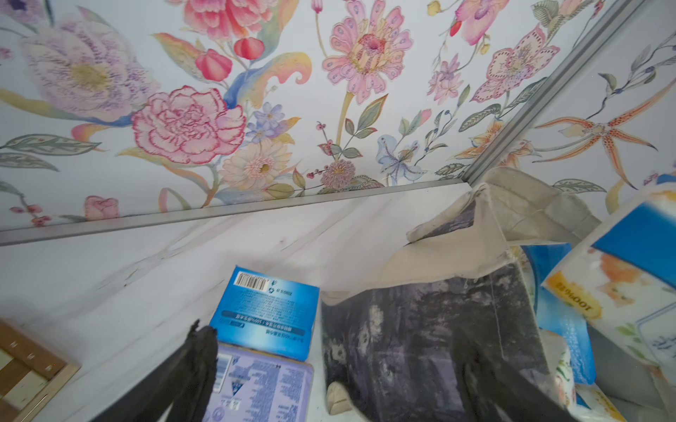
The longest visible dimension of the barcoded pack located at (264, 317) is 5.1 inches.
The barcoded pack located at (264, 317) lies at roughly 12.5 inches from the camera.
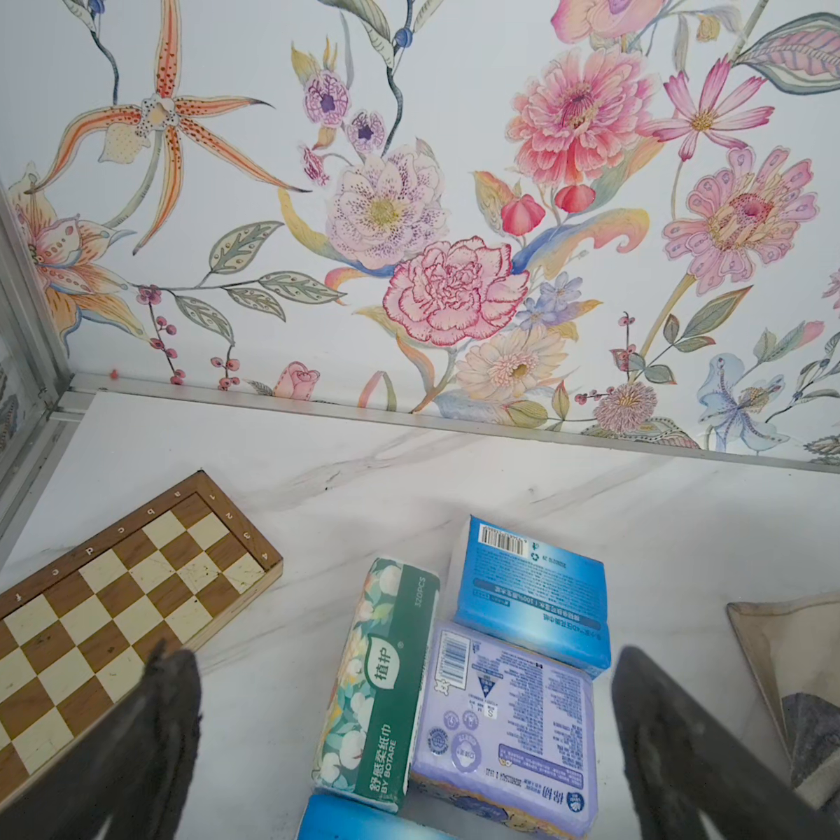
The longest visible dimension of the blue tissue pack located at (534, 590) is 5.0 inches.
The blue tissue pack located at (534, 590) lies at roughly 15.8 inches from the camera.
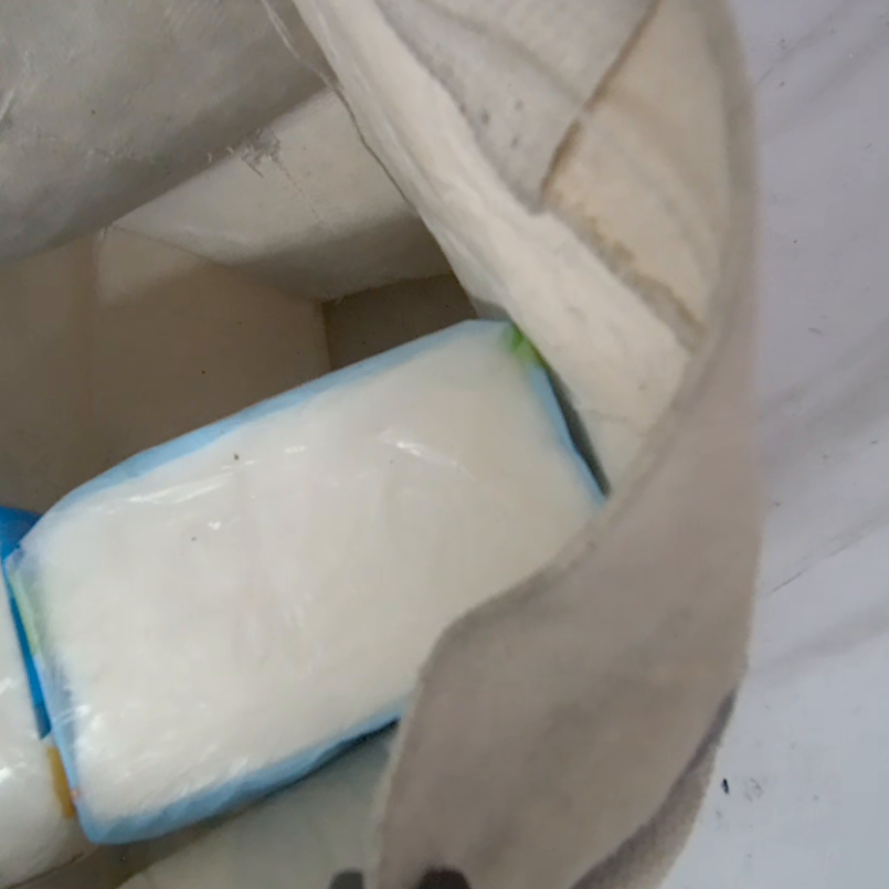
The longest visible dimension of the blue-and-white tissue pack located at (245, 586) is 3.6 inches.
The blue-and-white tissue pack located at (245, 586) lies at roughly 4.8 inches from the camera.
